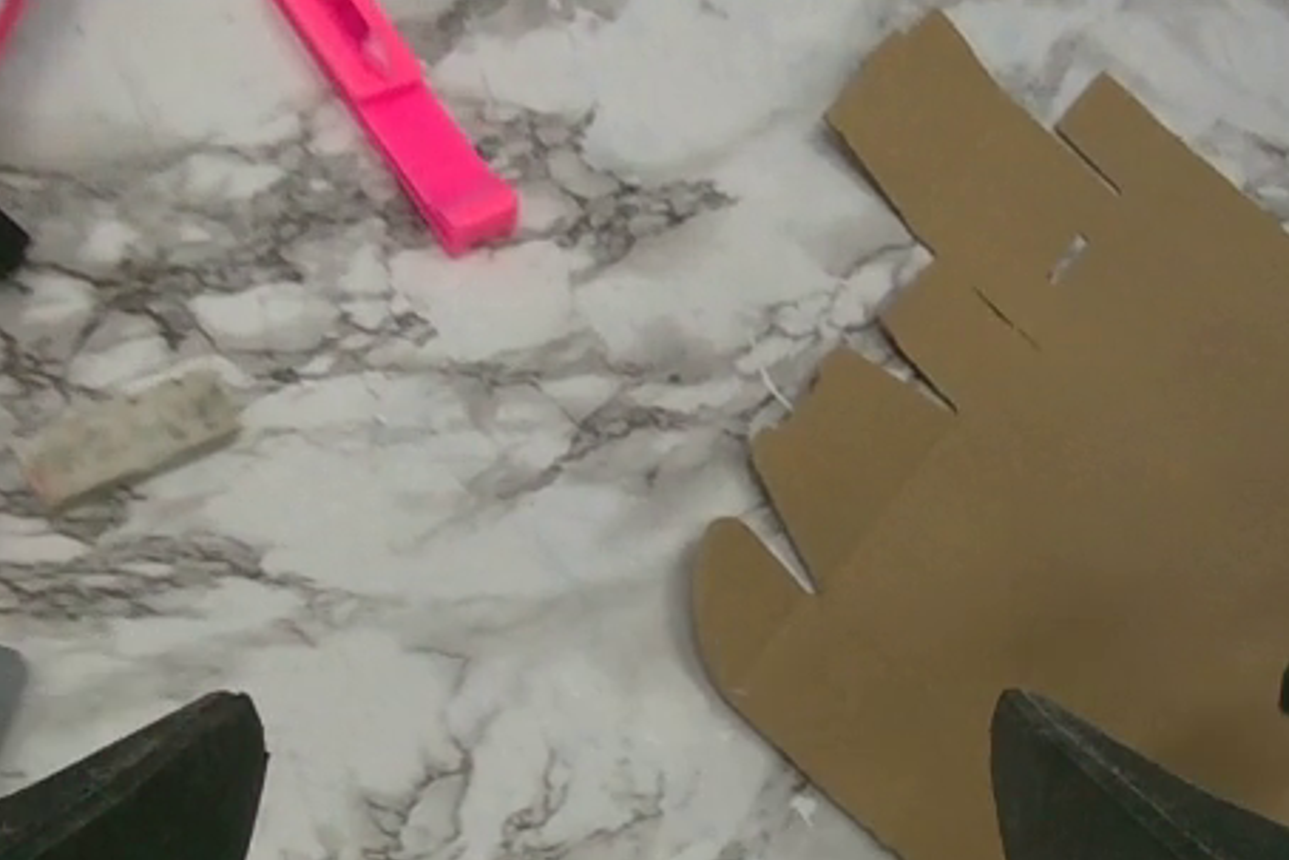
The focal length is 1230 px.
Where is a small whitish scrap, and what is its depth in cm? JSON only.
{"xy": [129, 435], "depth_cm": 32.3}
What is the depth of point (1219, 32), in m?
0.55
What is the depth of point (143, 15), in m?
0.38
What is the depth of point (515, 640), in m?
0.35
